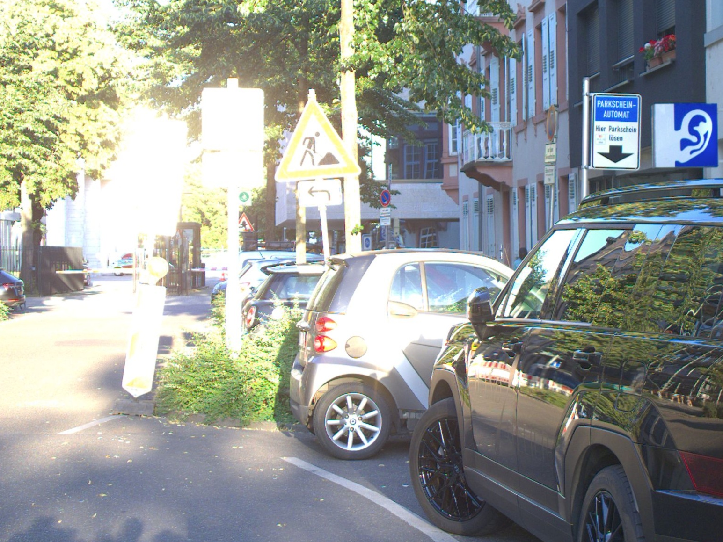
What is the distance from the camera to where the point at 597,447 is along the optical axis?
19.1 feet

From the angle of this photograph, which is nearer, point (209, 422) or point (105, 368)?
point (209, 422)

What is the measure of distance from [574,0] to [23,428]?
68.1 feet

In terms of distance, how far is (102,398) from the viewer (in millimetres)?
17487

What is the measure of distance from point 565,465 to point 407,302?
215 inches

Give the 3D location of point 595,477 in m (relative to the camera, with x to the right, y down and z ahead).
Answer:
(0.86, 0.76, 5.94)

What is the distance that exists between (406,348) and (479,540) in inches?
139

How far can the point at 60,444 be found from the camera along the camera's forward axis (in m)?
12.9

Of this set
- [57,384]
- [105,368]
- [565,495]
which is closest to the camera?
[565,495]

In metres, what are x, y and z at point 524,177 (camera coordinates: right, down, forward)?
(3.91, -2.23, 38.39)

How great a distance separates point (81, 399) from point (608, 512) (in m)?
12.2

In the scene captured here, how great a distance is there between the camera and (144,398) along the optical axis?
17.6 m

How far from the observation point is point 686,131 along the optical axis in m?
20.2

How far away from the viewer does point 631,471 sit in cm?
587

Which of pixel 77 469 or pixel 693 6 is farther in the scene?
pixel 693 6

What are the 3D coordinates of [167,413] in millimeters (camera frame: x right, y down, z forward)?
(-1884, 1369, 15519)

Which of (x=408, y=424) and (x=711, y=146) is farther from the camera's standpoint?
(x=711, y=146)

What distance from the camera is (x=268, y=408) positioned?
570 inches

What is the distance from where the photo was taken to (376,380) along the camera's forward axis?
39.2 feet

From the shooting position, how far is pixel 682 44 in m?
23.3

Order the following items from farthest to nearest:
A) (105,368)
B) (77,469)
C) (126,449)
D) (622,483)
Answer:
(105,368)
(126,449)
(77,469)
(622,483)

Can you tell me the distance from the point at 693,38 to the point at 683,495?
61.0ft

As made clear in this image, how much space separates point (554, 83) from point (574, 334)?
29.0 m
